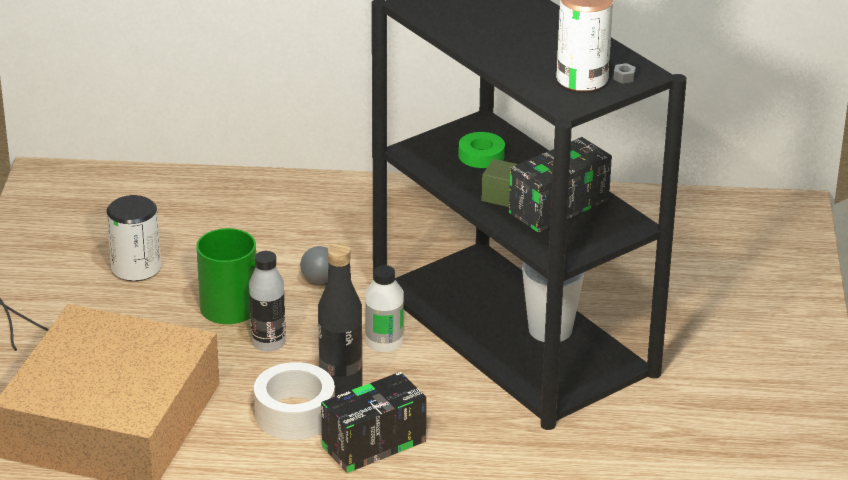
**How far off is the bottle seen at (x=267, y=304) from the box seen at (x=373, y=421), in m? Round it. Answer in a sentence.**
From the box seen at (x=373, y=421) to the bottle seen at (x=267, y=304) it is 0.3 m.

**How far off is point (x=557, y=443) from point (x=378, y=124), in m? Round it. Answer in a sentence.**
From point (x=378, y=124) to point (x=557, y=443) it is 0.5 m.

**How far off is point (x=316, y=328) from point (x=629, y=30), in m? Round it. Answer in a sentence.**
From point (x=629, y=30) to point (x=316, y=328) it is 0.7 m.

